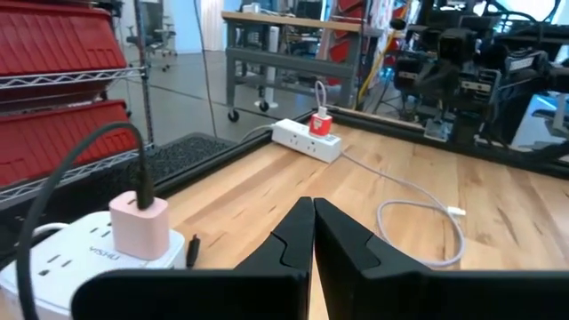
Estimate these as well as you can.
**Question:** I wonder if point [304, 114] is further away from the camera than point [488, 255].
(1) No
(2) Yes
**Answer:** 2

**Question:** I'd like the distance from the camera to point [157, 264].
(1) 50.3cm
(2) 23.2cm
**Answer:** 2

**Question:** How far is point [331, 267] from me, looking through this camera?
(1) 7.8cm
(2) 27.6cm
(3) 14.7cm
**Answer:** 1

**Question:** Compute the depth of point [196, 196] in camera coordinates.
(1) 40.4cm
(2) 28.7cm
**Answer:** 1

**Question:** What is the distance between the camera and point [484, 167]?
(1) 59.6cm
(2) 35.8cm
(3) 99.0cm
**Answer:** 1

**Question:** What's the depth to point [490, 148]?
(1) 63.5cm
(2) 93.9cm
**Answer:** 1

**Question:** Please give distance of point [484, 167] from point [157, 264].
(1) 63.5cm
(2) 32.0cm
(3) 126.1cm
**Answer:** 1

